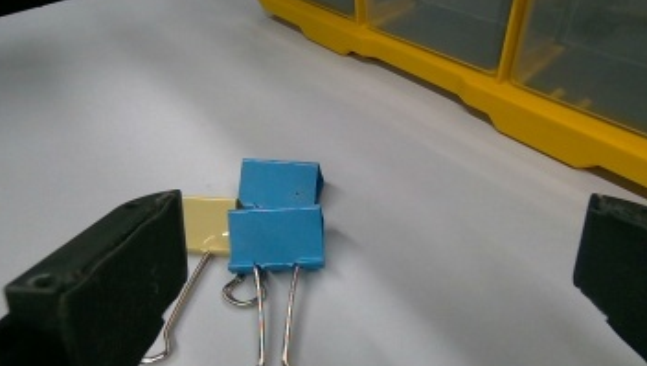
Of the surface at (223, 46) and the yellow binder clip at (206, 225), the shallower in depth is the yellow binder clip at (206, 225).
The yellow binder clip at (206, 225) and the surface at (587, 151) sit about 19.2 centimeters from each other.
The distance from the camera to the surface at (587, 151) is 19.5 centimeters.
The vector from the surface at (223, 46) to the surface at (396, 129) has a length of 19.6 centimeters.
